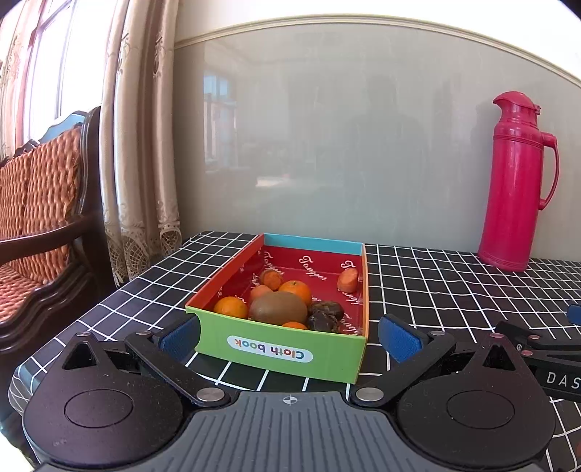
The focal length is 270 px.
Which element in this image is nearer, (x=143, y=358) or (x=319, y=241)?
(x=143, y=358)

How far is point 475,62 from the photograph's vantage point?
1.338ft

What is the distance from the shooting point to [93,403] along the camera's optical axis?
1.78 inches

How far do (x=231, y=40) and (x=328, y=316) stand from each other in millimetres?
685

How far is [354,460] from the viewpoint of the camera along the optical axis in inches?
1.55

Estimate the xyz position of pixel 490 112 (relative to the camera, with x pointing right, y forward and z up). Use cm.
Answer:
(46.8, 44.2, 32.2)

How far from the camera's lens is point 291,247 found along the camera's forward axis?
442 mm

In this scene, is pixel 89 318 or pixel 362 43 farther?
pixel 362 43

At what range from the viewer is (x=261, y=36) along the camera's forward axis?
0.511m

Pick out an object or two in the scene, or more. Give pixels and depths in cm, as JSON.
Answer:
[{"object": "shallow cardboard box", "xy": [280, 349], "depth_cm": 22.1}, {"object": "kiwi", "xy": [278, 308], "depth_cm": 26.7}]

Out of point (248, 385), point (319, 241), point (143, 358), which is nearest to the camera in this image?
point (143, 358)

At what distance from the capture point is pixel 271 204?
2.130 feet

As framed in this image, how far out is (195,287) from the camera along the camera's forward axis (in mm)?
391

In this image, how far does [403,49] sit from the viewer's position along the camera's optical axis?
450 mm

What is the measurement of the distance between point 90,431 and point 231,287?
0.306 m

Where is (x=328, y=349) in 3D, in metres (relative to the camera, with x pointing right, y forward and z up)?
(0.031, 0.210, -0.082)

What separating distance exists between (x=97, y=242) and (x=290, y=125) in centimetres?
60.3

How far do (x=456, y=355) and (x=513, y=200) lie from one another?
1.740 ft
